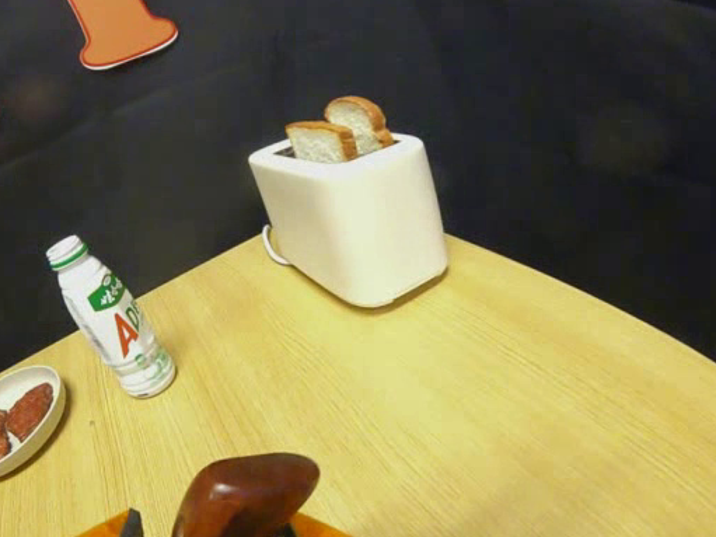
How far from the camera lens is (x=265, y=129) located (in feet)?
2.332

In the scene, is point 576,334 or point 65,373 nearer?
point 576,334

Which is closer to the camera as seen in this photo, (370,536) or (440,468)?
(370,536)

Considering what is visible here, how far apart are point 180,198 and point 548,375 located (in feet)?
1.947

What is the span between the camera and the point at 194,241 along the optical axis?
0.706 metres

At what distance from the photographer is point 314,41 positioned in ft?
2.287

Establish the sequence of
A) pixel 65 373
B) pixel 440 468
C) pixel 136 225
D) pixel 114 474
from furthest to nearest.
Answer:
pixel 136 225 → pixel 65 373 → pixel 114 474 → pixel 440 468

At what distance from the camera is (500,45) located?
65.6cm

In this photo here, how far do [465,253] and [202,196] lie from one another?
42.9 cm

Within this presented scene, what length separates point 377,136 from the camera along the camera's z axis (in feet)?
1.262

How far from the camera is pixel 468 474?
0.859 feet

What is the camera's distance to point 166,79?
0.593 meters

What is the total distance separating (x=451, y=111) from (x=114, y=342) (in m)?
0.734

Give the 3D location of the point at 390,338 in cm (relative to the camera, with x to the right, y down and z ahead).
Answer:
(3.1, 7.1, 41.0)

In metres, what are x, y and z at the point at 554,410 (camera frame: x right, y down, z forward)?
(0.150, 0.104, 0.290)

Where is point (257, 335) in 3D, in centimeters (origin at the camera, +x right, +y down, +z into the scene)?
(-10.7, 8.2, 46.8)

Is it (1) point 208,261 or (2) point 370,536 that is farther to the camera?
(1) point 208,261

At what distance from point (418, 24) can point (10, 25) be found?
68.9 cm

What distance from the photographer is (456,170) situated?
0.856 m

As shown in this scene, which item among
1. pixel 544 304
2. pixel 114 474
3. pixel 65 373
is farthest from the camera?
pixel 65 373

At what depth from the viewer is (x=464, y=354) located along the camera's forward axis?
14.45 inches

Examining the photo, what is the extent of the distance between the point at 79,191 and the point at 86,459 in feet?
1.488

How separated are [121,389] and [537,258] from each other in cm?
75.9
